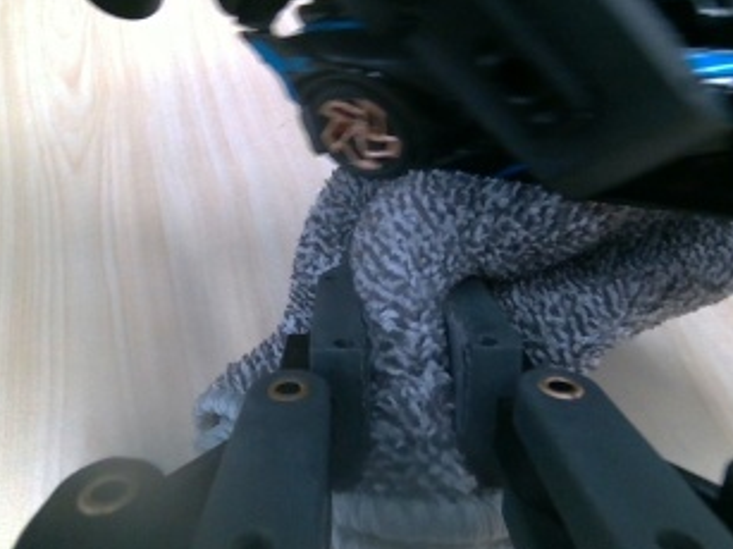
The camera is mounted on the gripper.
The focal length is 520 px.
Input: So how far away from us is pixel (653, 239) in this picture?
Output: 9.0 cm.
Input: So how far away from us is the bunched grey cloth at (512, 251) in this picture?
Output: 8.7 cm.
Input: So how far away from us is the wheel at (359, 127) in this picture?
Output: 9.9 cm.
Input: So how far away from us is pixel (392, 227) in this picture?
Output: 8.8 cm.
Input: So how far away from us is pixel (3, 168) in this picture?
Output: 26.2 cm.
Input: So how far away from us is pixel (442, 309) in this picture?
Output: 8.8 cm.
